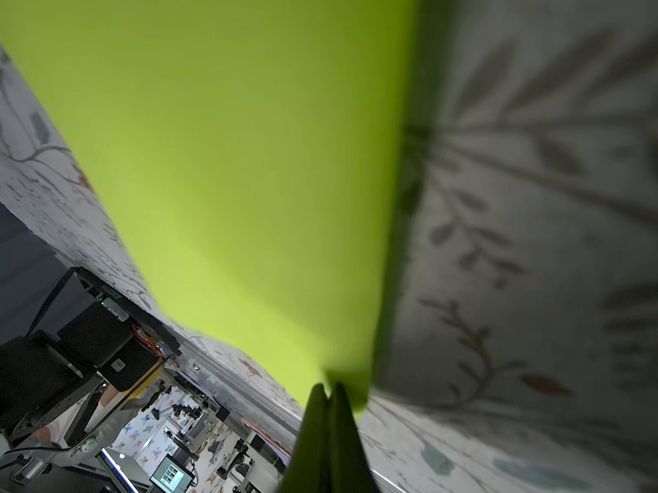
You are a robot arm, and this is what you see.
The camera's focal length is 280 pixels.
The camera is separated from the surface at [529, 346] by 4.4 centimeters.
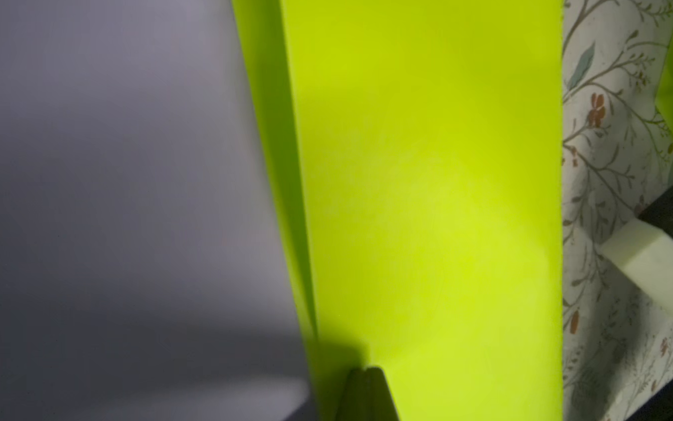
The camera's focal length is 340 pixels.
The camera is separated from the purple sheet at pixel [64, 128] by 6.1 centimeters.
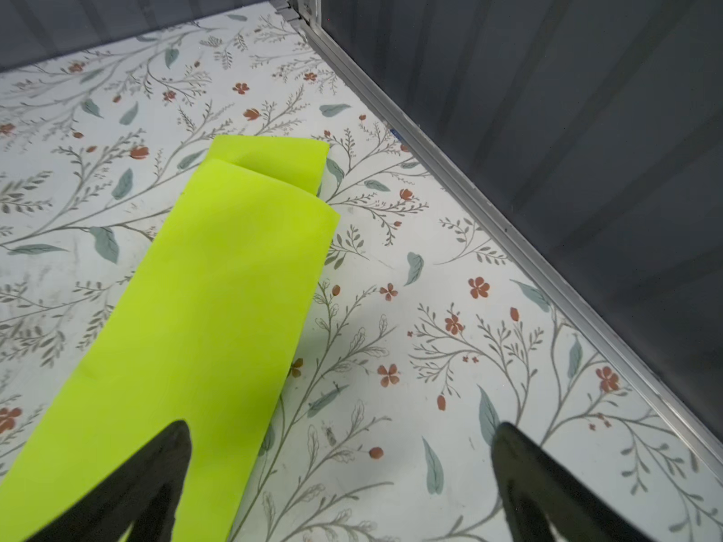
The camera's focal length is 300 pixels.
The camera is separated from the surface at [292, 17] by 40.3 centimeters.
